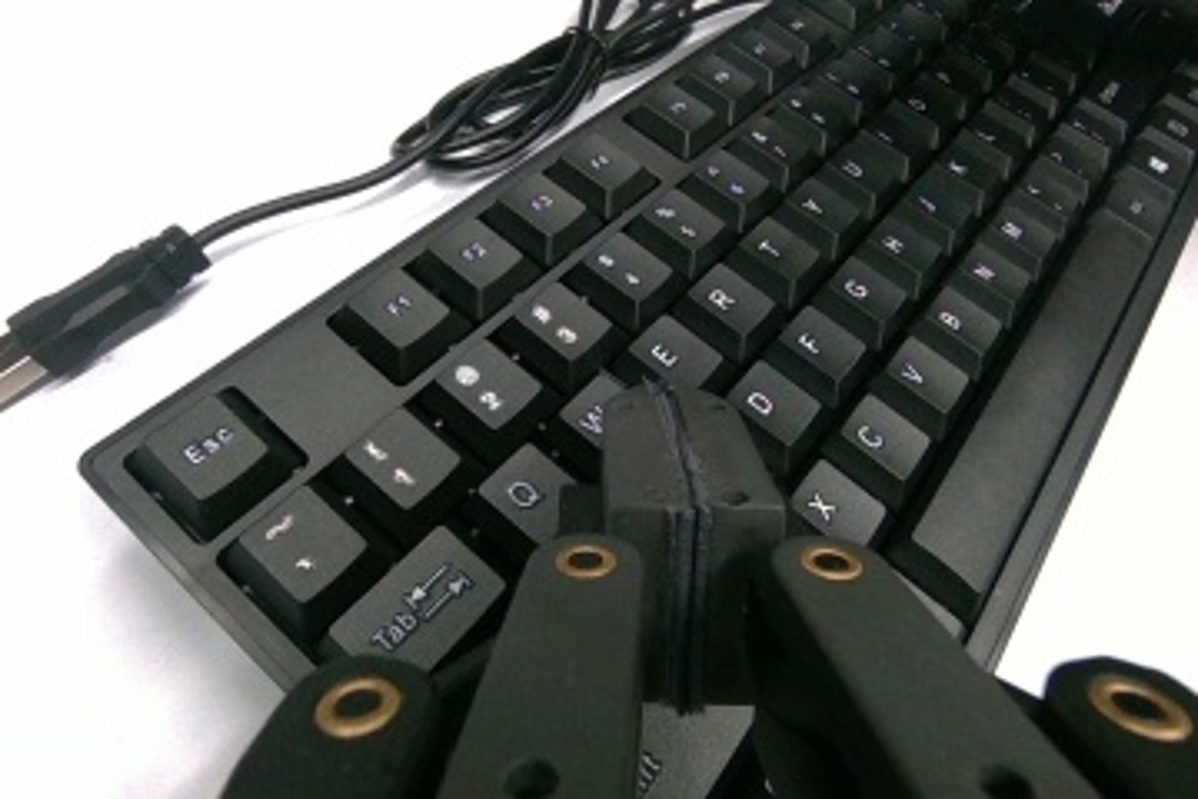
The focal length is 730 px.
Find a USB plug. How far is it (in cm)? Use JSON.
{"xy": [78, 321], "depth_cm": 13.0}
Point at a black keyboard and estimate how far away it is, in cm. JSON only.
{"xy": [850, 234], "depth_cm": 16.0}
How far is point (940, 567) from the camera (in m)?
0.121
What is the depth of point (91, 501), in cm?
12.2
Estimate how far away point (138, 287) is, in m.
0.135
